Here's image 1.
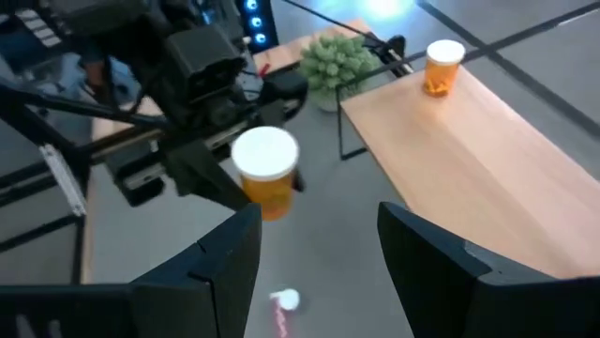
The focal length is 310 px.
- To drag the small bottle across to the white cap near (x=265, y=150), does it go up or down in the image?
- down
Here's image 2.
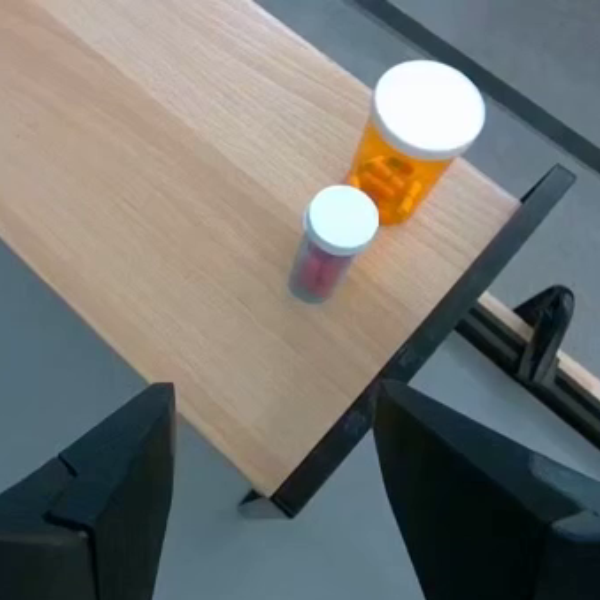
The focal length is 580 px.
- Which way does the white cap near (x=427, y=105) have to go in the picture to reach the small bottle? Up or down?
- down
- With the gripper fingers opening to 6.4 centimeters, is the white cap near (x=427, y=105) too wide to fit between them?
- no
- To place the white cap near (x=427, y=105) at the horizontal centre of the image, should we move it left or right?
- left
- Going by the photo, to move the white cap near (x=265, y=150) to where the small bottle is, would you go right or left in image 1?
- right
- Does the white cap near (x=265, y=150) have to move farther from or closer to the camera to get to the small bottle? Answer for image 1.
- farther
